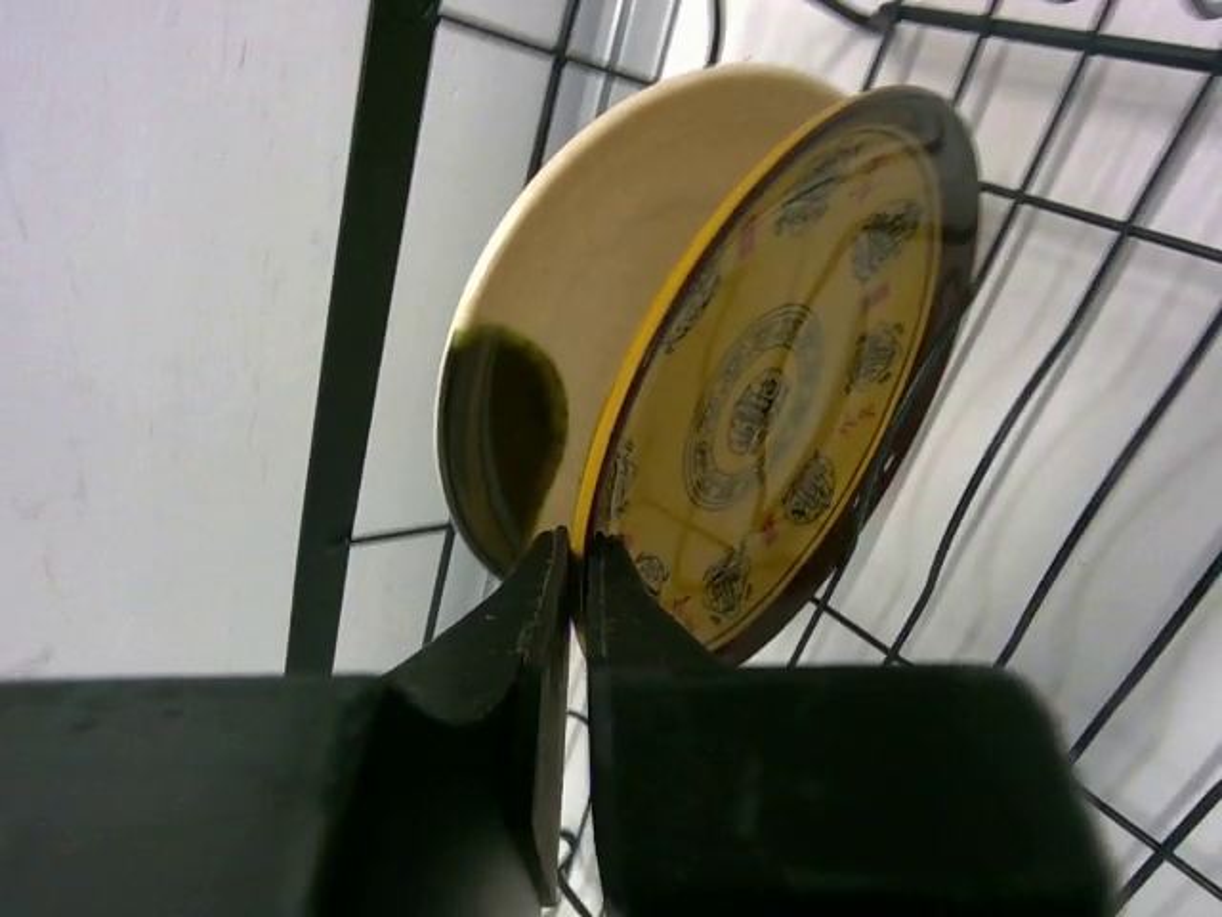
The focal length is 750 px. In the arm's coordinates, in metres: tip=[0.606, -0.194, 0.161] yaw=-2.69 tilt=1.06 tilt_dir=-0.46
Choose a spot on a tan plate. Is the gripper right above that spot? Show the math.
Tan plate: pixel (575, 266)
Going straight down, the gripper lands at: (881, 488)
Offset right in the picture ≈ -0.011 m
Offset up in the picture ≈ 0.058 m
Picture right, in the arm's axes = (cos(yaw), sin(yaw)) = (cos(-2.69), sin(-2.69)) = (-0.900, -0.436)
Picture up, in the arm's axes = (-sin(yaw), cos(yaw)) = (0.436, -0.900)
Move = offset right × picture right + offset up × picture up = -0.011 × (-0.900, -0.436) + 0.058 × (0.436, -0.900) = (0.035, -0.047) m
Target = tip + move = (0.606, -0.194) + (0.035, -0.047) = (0.641, -0.241) m
Length of the move = √(0.035² + (-0.047)²) = 0.059 m
Lined up (within 0.02 m)? 0.059 ≥ 0.02, so no
